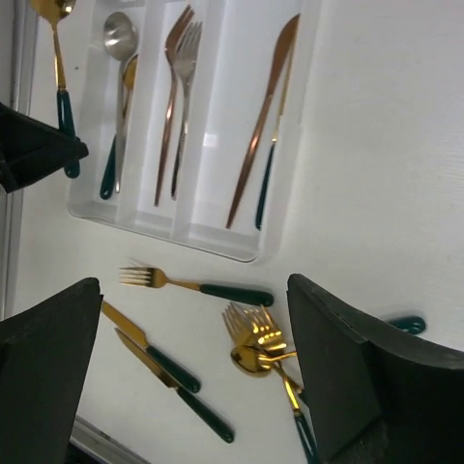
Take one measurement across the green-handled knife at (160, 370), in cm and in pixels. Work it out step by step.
Real span ≈ 19.4 cm
Edges: (117, 328), (233, 440)
Span in the image = √((233 − 117)² + (440 − 328)²) = 161 px
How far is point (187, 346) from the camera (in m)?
0.44
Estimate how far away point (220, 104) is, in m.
0.40
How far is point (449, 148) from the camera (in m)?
0.30
